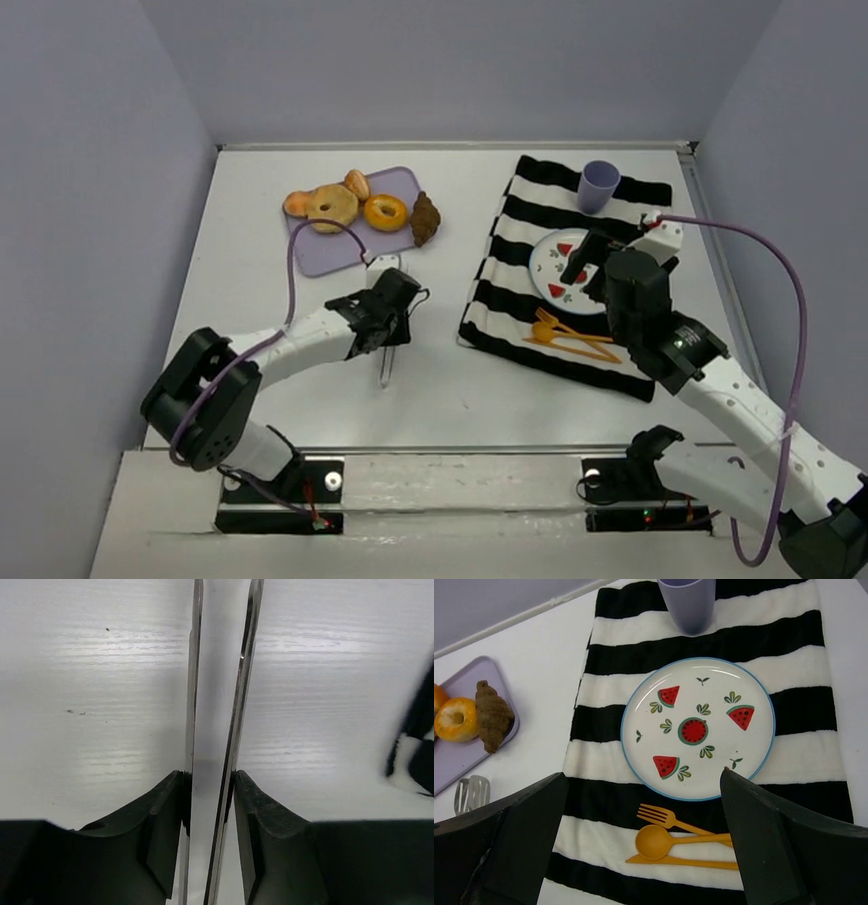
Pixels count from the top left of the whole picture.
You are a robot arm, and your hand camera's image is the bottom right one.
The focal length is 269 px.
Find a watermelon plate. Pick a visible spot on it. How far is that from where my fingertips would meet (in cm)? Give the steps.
Where the fingertips would meet: at (642, 778), depth ≈ 14.9 cm
Watermelon plate: at (759, 749), depth ≈ 32.9 cm
Forward = object depth - fingertip depth = 32.9 - 14.9 = 18.0 cm
Right of the fingertips ≈ 13.8 cm
Down from the fingertips ≈ -1.2 cm
Straight-line distance = √(forward² + right² + down²) = √(18.0² + 13.8² + (-1.2)²) = 22.7 cm
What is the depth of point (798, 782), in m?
0.312
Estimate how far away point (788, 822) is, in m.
0.076
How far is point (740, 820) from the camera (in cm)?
11.5
